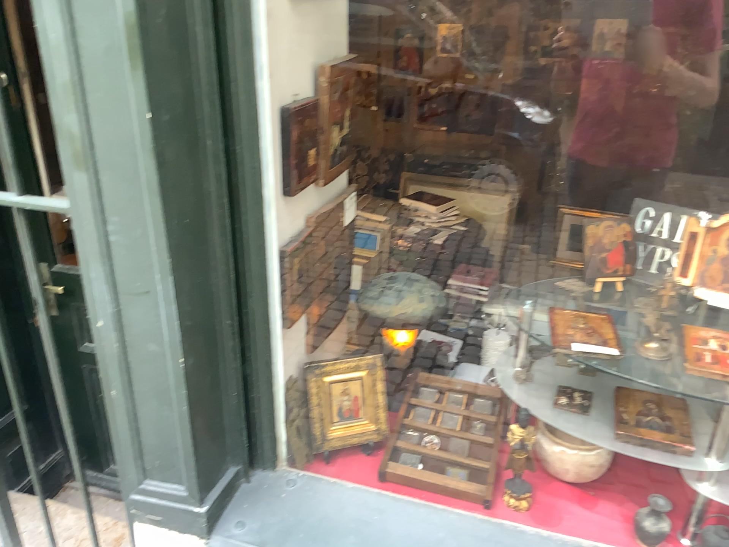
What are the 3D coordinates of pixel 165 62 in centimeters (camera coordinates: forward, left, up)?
(94, 30, 33)

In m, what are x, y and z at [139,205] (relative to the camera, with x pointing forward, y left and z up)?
(1.02, 0.37, 0.12)

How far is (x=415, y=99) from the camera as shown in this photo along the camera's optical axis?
3.32 feet

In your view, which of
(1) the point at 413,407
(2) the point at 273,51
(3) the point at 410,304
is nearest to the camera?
(2) the point at 273,51

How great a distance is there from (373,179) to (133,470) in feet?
2.56

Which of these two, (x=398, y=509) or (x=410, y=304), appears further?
(x=410, y=304)

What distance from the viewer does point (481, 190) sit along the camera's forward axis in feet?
3.40

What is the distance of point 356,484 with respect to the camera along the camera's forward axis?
4.57 feet

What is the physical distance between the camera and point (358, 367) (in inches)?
59.8

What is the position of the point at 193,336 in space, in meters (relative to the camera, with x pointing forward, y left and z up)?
(1.15, 0.31, -0.12)

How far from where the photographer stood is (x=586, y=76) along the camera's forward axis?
35.9 inches

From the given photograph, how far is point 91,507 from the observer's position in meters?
1.52

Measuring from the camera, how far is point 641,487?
139cm

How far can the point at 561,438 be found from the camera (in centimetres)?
140

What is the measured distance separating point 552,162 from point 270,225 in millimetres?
535

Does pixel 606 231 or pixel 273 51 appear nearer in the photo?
pixel 606 231

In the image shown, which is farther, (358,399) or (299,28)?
(358,399)

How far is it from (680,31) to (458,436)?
1027 millimetres

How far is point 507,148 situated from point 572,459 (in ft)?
2.53

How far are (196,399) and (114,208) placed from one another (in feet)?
1.33

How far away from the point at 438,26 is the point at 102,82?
1.77 feet

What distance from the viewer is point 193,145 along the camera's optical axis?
3.45ft

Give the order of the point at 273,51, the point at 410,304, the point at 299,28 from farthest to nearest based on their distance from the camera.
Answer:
the point at 410,304, the point at 273,51, the point at 299,28
